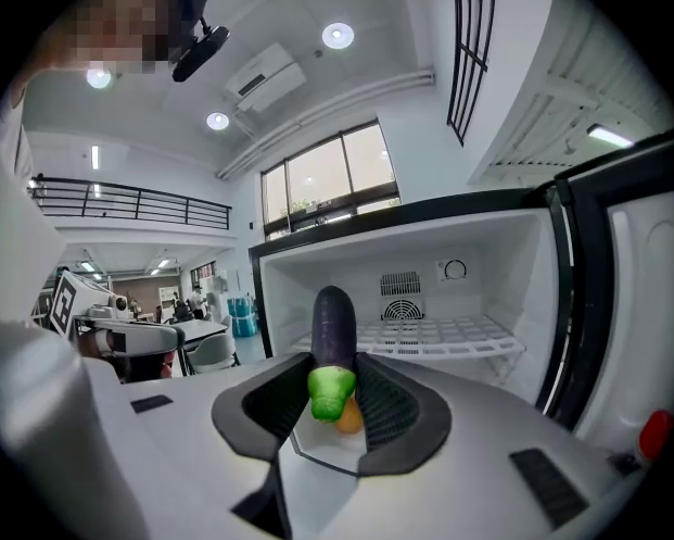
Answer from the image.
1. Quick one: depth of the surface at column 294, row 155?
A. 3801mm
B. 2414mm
A
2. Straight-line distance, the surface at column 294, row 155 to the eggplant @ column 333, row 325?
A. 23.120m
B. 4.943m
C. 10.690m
B
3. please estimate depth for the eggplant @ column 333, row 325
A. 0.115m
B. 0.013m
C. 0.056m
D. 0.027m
A
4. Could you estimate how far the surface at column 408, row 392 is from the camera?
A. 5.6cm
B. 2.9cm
A
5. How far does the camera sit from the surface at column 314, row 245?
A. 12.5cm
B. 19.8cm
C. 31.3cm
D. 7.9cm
B
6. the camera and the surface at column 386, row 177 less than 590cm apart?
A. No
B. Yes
B
